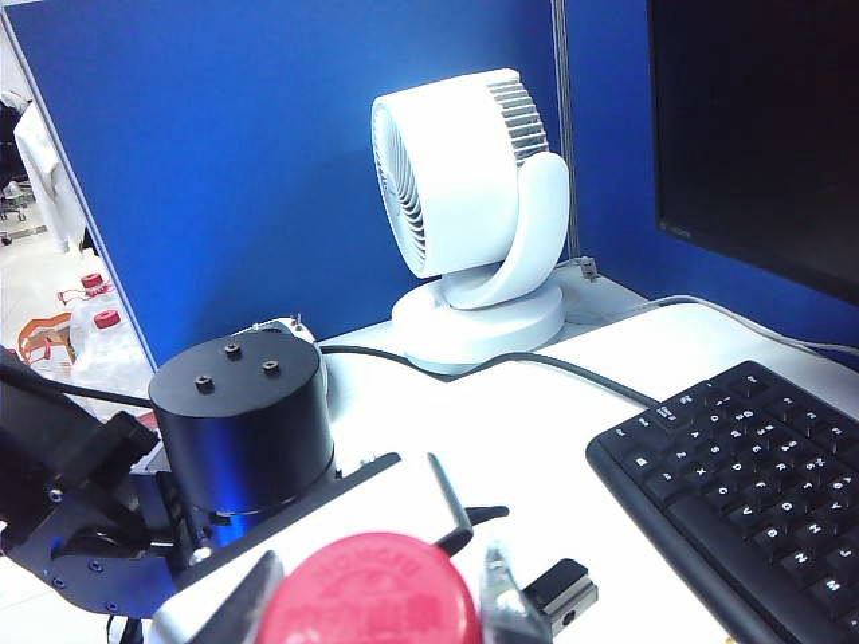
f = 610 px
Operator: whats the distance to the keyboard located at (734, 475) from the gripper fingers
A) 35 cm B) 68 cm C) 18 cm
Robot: A
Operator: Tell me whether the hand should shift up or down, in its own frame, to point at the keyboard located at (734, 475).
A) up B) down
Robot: B
